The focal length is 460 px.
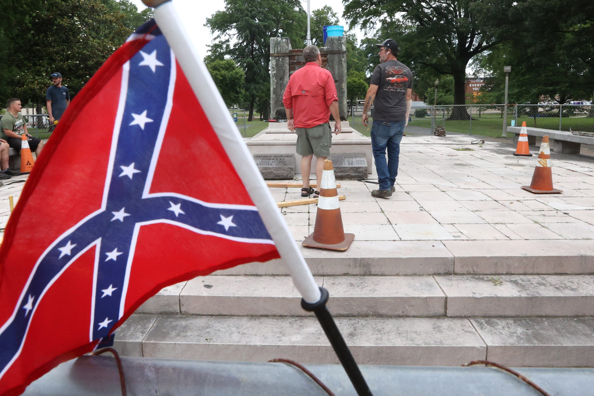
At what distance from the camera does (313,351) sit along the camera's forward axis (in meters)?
3.33

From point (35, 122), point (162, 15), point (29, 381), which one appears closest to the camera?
point (162, 15)

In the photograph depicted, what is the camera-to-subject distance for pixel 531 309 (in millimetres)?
3689

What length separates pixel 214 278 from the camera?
410 centimetres

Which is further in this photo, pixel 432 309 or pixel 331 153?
pixel 331 153

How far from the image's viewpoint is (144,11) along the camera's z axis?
5783cm

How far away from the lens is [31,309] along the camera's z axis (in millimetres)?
1005

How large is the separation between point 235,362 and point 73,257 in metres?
0.43

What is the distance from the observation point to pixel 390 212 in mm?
5787

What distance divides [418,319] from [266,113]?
167 feet

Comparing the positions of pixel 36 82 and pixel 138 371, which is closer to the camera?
pixel 138 371

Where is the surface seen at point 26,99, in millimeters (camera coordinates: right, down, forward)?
(-14657, -5373, 24167)

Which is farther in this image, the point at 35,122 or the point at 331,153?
the point at 35,122

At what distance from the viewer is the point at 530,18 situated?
68.6ft

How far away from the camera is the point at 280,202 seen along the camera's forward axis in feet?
20.4

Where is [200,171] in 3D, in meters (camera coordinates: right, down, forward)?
(-0.21, -0.06, 1.01)

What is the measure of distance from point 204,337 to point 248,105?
54523mm

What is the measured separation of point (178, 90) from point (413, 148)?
1365cm

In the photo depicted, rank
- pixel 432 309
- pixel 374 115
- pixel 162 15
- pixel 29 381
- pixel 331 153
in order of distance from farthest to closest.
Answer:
pixel 331 153, pixel 374 115, pixel 432 309, pixel 29 381, pixel 162 15

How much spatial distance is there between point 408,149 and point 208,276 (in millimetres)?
10704

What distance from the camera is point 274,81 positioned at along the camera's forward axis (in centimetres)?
1208

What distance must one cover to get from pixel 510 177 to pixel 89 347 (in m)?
8.64

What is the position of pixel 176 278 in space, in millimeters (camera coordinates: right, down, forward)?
(-292, 191, 1124)
